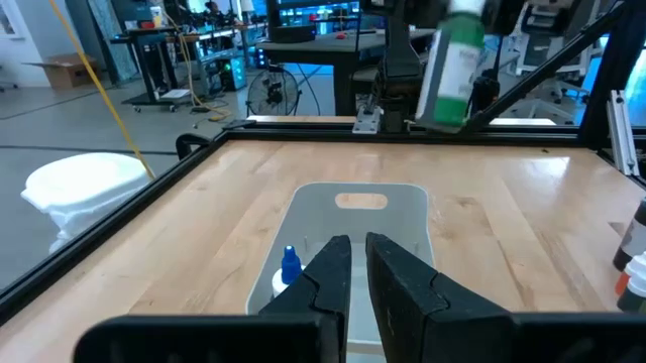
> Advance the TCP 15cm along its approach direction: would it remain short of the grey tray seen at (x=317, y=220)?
Yes
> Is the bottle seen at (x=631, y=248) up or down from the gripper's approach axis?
Down
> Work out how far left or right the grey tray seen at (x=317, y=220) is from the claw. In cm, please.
Left 2.0cm
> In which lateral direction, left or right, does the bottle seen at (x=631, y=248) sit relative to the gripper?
Right
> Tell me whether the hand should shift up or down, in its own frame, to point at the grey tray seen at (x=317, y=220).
Down
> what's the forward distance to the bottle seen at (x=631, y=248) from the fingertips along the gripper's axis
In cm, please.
18.1cm
